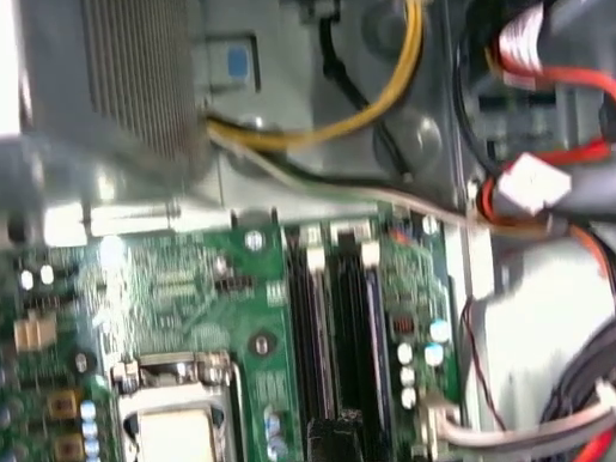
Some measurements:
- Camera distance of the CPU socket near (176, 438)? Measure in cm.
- The CPU socket near (176, 438) sits about 18.8 centimetres away.
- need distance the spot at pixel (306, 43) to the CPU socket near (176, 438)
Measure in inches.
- roughly 6.9 inches
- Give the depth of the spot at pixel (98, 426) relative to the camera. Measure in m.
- Close to 0.190 metres.
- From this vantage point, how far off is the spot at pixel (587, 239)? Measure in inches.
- Its depth is about 6.7 inches.
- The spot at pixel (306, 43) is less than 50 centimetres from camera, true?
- Yep.
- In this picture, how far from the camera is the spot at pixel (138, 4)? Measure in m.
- Roughly 0.108 metres from the viewpoint.
